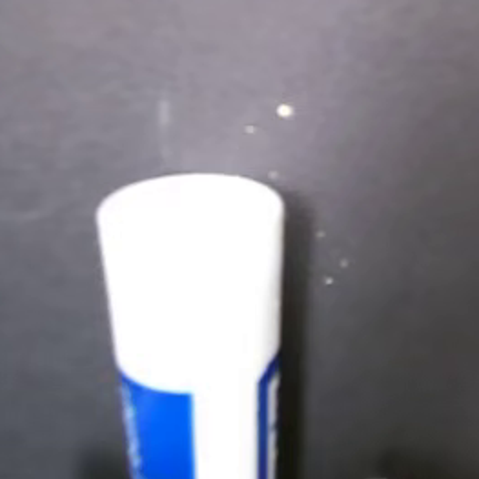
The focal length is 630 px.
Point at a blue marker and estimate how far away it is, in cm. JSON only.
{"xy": [192, 388], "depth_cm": 6.4}
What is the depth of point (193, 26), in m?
0.07
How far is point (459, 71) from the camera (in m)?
0.07
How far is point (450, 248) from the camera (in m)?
0.07
